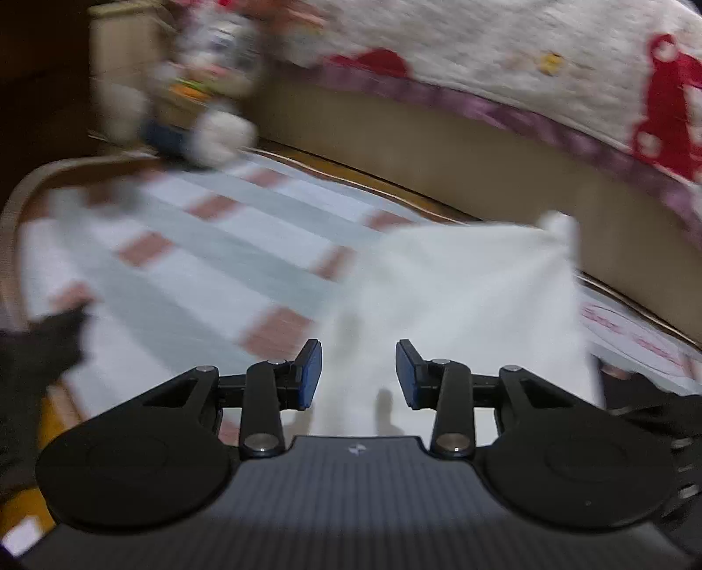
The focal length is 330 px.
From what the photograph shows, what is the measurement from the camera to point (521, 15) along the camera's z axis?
338mm

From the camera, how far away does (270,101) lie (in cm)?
66.4

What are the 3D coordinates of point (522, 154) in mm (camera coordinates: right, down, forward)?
(273, -191, 462)

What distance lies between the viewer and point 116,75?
19.46 inches

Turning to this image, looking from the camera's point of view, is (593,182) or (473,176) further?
(473,176)

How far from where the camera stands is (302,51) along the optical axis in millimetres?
514

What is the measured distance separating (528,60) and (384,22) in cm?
25.4

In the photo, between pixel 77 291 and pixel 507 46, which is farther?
pixel 507 46

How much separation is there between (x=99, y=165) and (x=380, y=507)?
58.6 cm

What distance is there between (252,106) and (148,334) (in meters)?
0.624

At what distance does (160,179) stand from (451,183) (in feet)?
1.781

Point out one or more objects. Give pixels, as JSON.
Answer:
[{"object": "white sheet", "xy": [482, 307]}]

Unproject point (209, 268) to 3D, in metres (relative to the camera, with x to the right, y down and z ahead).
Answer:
(-0.176, -0.004, 0.369)

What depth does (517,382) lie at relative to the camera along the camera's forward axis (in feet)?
0.286

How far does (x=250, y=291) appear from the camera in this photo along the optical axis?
0.352 metres

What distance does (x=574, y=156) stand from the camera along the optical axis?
0.412 metres

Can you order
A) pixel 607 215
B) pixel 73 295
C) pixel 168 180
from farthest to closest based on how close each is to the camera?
pixel 168 180
pixel 607 215
pixel 73 295

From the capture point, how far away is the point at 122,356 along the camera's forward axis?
256 mm
